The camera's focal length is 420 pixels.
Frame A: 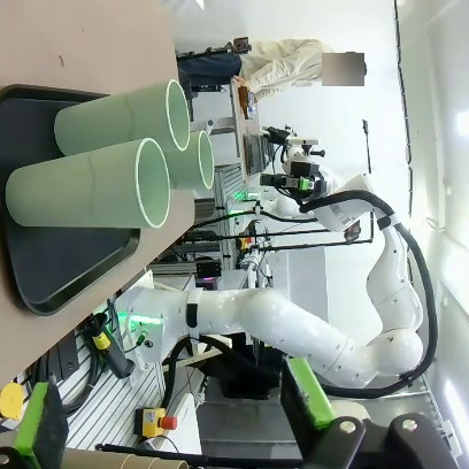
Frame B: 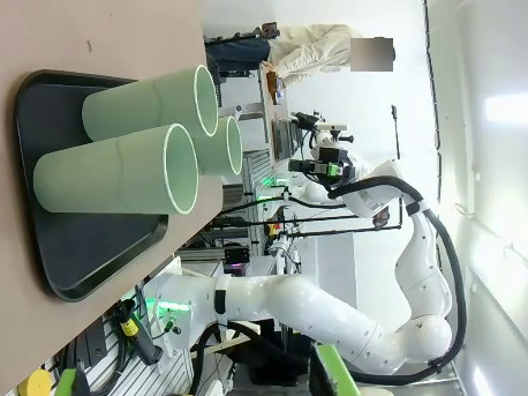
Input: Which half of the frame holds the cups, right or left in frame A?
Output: Left
